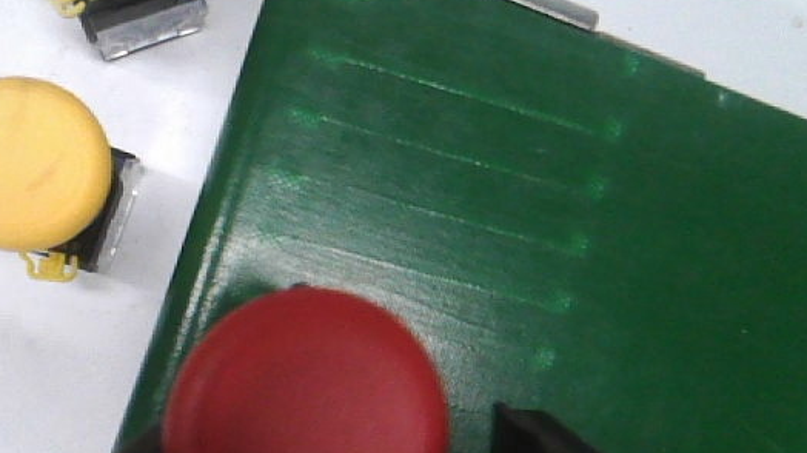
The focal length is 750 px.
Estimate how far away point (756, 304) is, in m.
0.20
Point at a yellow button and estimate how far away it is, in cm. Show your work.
Position in the image: (22, 153)
Opposite edges: (20, 77), (20, 250)
Size in the image = 250 - 77 = 173 px
True size: about 3.7 cm
Depth = focal length * true size / size in the image = 750 * 3.7 / 173 = 16.0 cm
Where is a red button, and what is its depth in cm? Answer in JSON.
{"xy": [305, 422], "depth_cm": 10.6}
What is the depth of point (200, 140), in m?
0.24
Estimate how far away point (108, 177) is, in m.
0.17
